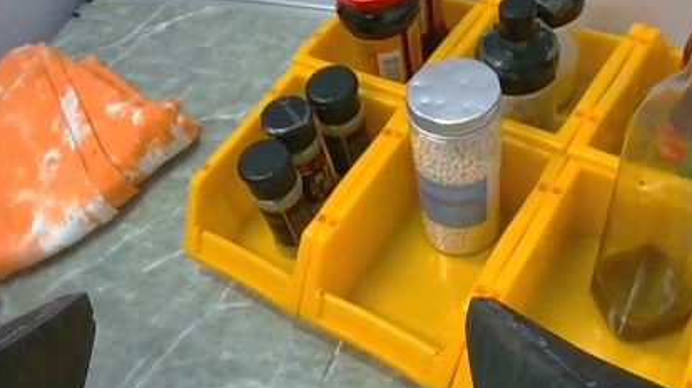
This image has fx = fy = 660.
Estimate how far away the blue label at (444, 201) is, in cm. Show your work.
True size ≈ 4.6 cm
Endpoints: (420, 200), (487, 204)
Size in the image = √((487 − 420)² + (204 − 200)²) = 67 px
Distance from the camera = focal length × true size ÷ size in the image = 660 × 4.6 ÷ 67 = 45.3 cm
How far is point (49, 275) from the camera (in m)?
0.601
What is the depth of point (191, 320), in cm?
53.7
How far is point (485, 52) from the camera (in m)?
0.463
